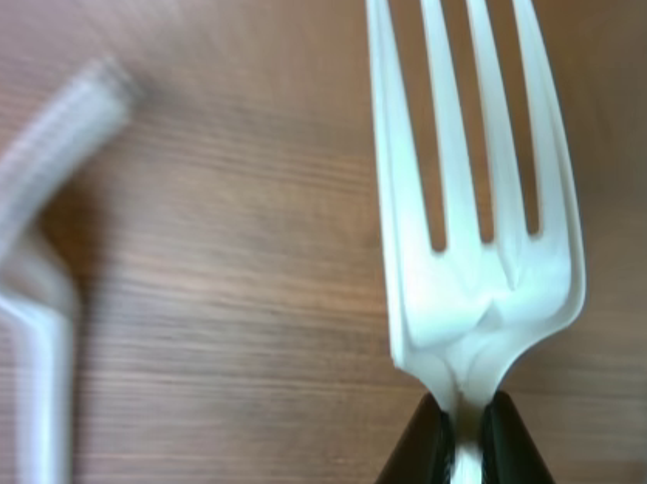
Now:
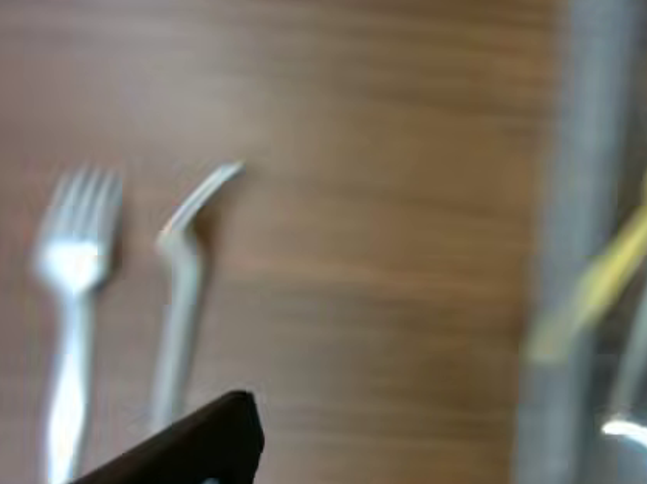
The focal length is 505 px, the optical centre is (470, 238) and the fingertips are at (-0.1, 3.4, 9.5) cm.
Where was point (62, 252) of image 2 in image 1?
out of view
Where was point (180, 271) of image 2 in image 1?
[29, 325]
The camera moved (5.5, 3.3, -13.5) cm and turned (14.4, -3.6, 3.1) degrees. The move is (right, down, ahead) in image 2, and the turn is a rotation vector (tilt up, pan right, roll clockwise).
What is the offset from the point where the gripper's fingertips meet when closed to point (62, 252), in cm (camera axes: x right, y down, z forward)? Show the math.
In image 1: out of view, so can't triangulate
Estimated depth: about 24.3 cm
Right of the camera: about -19.9 cm
Down from the camera: about 0.7 cm
Offset = (right, down, depth) - fingertips = (-19.9, 0.7, 24.3) - (-0.1, 3.4, 9.5) = (-19.8, -2.7, 14.8) cm
Between the fingers? no
